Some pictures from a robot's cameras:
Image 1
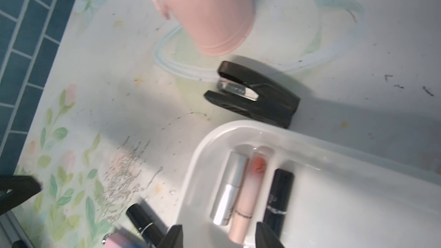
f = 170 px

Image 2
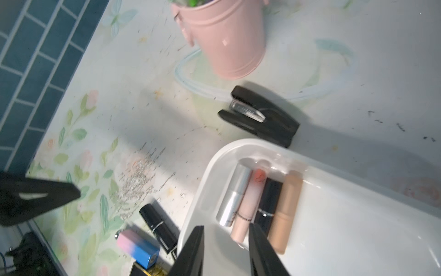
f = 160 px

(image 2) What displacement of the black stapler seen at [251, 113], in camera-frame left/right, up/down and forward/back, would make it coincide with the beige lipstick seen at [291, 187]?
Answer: Right by 0.043 metres; down by 0.085 metres; back by 0.021 metres
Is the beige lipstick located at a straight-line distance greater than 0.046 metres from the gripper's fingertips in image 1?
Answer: Yes
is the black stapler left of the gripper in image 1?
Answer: No
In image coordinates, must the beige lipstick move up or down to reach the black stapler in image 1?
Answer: Up
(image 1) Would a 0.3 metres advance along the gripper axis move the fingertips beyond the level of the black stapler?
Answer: Yes
